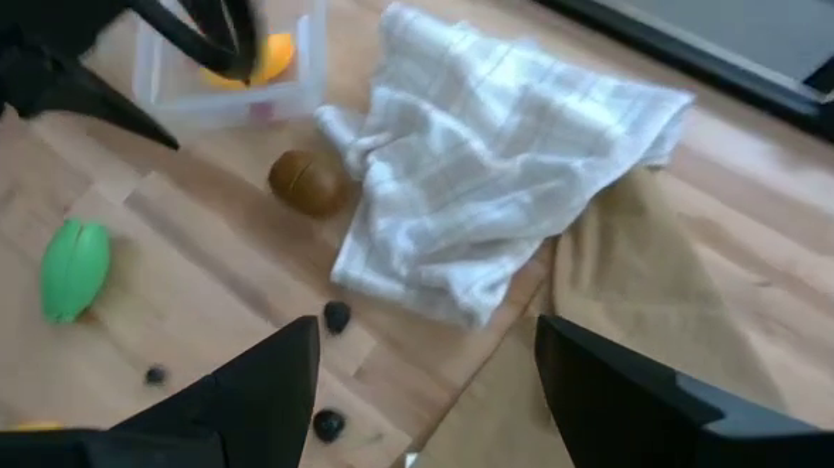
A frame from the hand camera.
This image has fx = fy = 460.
| fingertips → the white checked cloth at (499, 132) | 302 millimeters |
| fingertip-to-brown kiwi-like ball lateral offset | left 77 millimeters |
